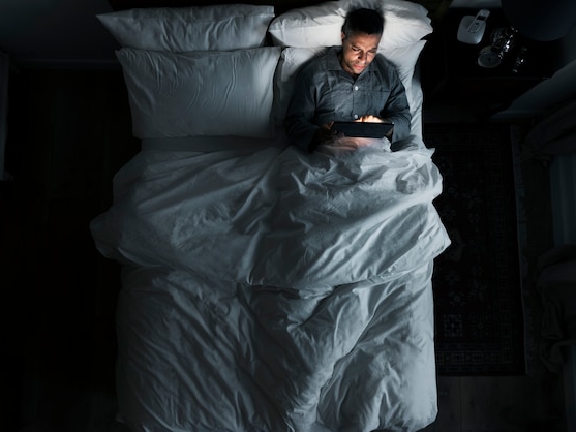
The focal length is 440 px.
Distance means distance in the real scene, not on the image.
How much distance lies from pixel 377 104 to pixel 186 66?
0.74m

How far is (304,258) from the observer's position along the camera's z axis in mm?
1410

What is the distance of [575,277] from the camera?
1.92 meters

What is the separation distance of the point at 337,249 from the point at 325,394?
18.7 inches

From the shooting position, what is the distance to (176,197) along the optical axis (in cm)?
154

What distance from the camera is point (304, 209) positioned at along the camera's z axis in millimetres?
1473

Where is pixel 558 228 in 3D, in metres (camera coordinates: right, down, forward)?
(1.32, 0.06, 2.20)

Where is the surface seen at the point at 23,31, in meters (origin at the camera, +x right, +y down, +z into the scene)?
(-1.10, -0.77, 1.82)

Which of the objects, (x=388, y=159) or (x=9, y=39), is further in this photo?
(x=9, y=39)

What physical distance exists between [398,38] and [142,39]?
949 mm

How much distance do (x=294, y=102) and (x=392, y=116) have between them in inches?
15.2

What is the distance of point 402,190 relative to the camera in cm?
154

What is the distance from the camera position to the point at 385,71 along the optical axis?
172cm

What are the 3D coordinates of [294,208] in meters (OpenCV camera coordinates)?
(0.02, -0.03, 1.48)

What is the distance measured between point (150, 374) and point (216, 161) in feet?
2.51

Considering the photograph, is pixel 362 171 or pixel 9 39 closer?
pixel 362 171

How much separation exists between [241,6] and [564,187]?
5.65 ft

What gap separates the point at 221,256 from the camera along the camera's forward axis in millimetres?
1469

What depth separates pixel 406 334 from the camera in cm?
147

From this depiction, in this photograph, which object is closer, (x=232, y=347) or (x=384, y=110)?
(x=232, y=347)

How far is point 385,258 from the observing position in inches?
57.3
